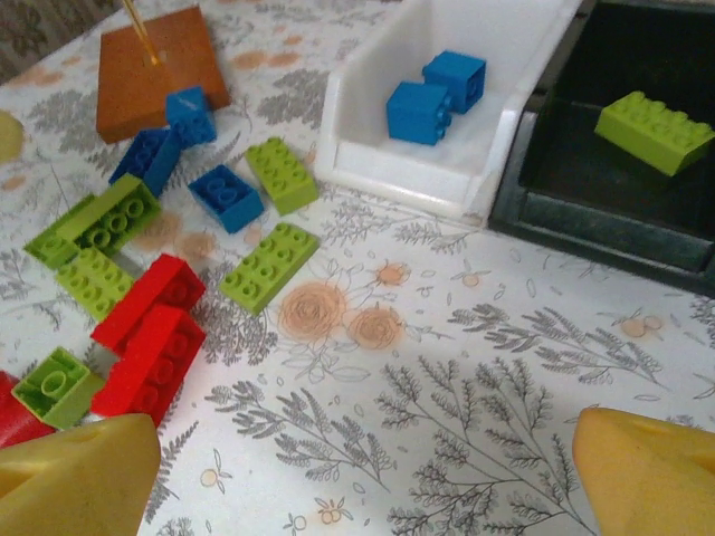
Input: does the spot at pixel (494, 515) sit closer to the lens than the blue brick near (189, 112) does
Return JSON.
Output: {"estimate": true}
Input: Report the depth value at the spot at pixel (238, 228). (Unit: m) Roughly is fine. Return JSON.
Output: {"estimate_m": 0.31}
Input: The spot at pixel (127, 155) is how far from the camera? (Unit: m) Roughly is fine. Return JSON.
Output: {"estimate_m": 0.35}
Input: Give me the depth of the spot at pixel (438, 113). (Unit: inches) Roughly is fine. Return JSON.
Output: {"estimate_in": 12}
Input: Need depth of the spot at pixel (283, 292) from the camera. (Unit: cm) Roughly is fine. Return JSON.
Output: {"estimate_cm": 28}
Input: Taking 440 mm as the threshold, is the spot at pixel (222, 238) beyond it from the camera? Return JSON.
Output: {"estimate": false}
